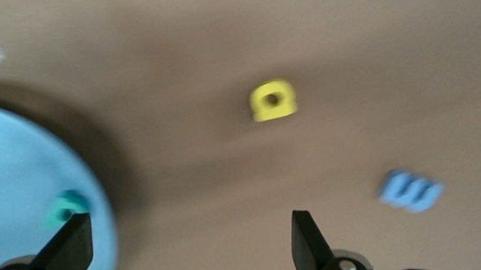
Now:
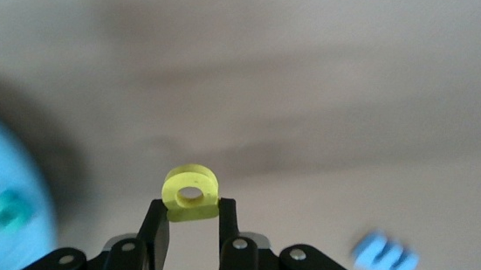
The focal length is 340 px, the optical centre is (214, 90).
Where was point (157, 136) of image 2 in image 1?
[187, 115]
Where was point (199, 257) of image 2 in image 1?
[242, 221]
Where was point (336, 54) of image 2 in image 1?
[326, 13]
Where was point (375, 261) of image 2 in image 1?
[401, 195]
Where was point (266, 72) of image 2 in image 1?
[270, 39]
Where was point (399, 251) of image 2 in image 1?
[420, 181]
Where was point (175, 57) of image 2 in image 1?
[191, 41]
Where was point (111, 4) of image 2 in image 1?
[129, 7]
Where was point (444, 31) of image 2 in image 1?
out of view
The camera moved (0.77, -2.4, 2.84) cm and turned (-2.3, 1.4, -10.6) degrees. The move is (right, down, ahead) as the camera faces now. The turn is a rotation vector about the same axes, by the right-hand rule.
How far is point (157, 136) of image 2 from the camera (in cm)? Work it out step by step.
Match in image 1: (187, 115)
Lens distortion: small
With the camera's turn undone = (187, 115) rotated by (2.3, -1.4, 10.6) degrees = (176, 95)
Disparity in y = 95 - 136 = -41 px
Pixels from centre = 95 - 90 = 5 px
Depth = (focal length * move down - pixels from centre * move ahead) / disparity = (340 * (-2.4) - 5 * 2.84) / (-41) = (-816 - 14.2) / (-41) = -830.2 / (-41) = 20.2 cm
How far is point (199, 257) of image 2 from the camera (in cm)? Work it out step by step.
Match in image 1: (242, 221)
Lens distortion: small
With the camera's turn undone = (242, 221) rotated by (2.3, -1.4, 10.6) degrees = (210, 208)
Disparity in y = 208 - 257 = -49 px
Pixels from centre = 208 - 90 = 118 px
Depth = (focal length * move down - pixels from centre * move ahead) / disparity = (340 * (-2.4) - 118 * 2.84) / (-49) = (-816 - 335.12) / (-49) = -1151.12 / (-49) = 23.5 cm
